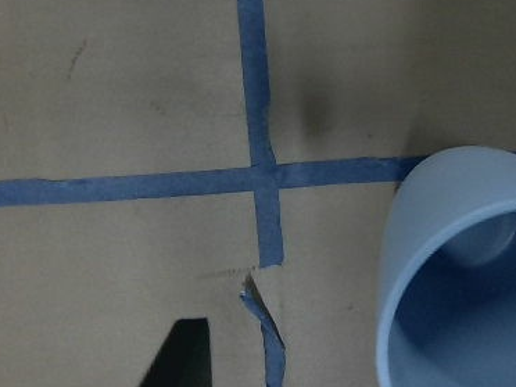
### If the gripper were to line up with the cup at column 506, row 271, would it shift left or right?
Right.

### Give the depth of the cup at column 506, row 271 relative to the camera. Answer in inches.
10.0 inches.

